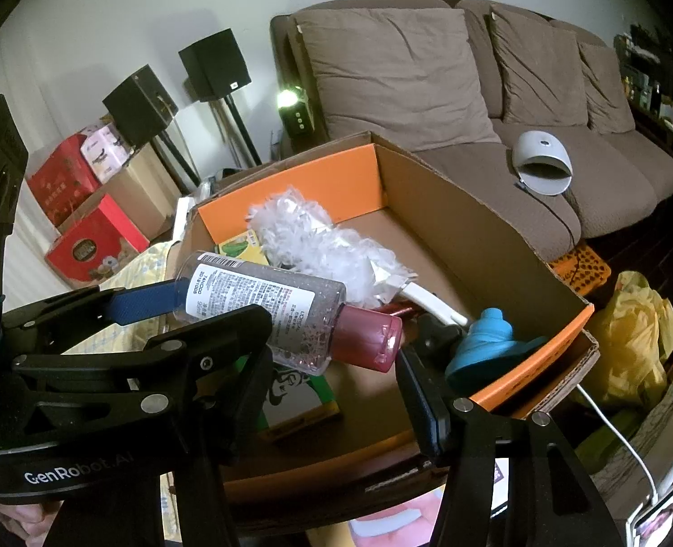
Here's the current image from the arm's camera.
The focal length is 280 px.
Is the separation between the spot at (x=482, y=246) and the camera under 4.2 in?
(A) No (B) Yes
Answer: A
Is the separation between the spot at (x=368, y=406) and the camera under 20 in?
(A) Yes (B) No
Answer: A
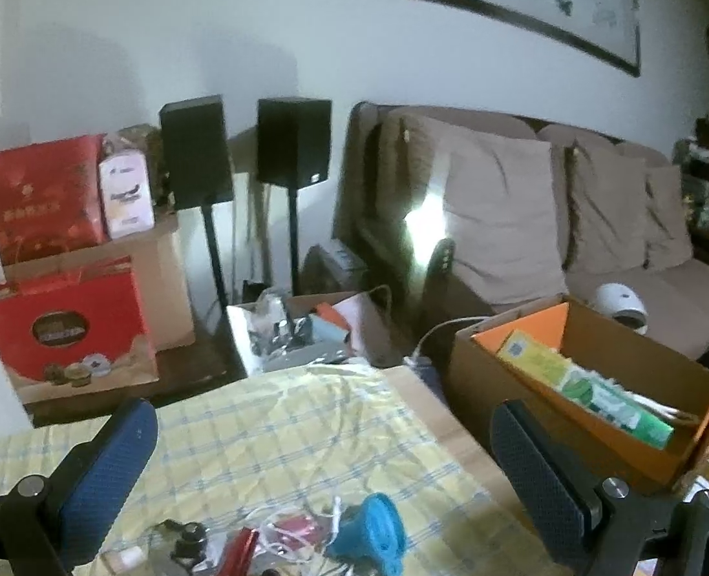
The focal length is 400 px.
Is the separation between the spot at (x=97, y=288) and the camera under 30 in?
(A) Yes (B) No
Answer: A
Is the separation between the spot at (x=518, y=212) and the camera under 22 in?
(A) No (B) Yes
Answer: A
